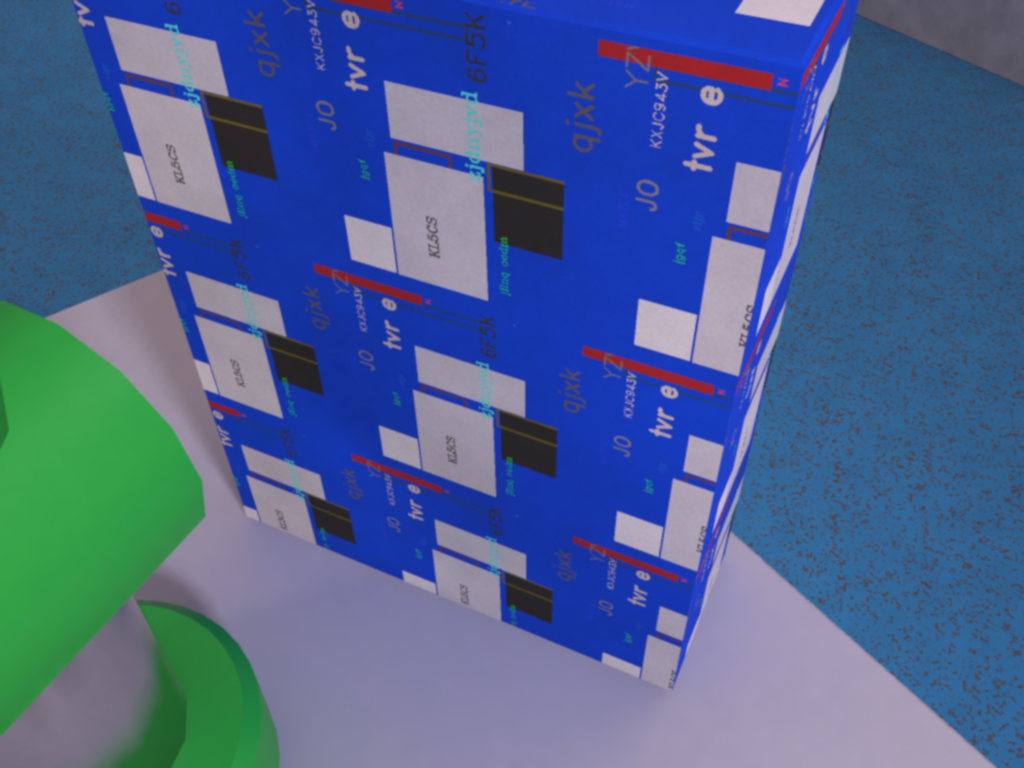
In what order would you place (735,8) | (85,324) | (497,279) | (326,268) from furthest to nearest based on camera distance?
(85,324) > (326,268) > (497,279) > (735,8)

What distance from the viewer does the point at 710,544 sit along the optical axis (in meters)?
0.264

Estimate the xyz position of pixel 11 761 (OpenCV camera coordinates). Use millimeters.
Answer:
(-105, 79, 205)

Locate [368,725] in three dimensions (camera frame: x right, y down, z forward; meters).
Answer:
(-0.043, 0.102, 0.291)

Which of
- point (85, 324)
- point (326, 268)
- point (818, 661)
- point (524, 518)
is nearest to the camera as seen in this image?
point (326, 268)

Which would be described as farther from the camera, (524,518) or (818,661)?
(818,661)

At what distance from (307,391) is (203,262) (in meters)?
0.045

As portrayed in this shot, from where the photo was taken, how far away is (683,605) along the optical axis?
10.38 inches

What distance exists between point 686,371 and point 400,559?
0.145 meters

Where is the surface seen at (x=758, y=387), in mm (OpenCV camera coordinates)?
(64, 1, 254)

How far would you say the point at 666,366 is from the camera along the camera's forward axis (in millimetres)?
208

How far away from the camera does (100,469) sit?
0.601 feet

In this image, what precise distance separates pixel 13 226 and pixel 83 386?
5.141ft

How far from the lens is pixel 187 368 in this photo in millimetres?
400

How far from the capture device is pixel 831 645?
30.7 centimetres

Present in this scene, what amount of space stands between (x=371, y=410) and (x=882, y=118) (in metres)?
1.712

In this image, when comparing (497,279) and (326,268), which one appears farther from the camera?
(326,268)

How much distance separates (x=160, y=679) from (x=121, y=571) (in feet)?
0.192

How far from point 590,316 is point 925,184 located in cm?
157.7

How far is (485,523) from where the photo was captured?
28.0cm

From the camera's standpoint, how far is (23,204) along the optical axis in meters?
1.600

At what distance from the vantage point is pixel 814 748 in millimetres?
284
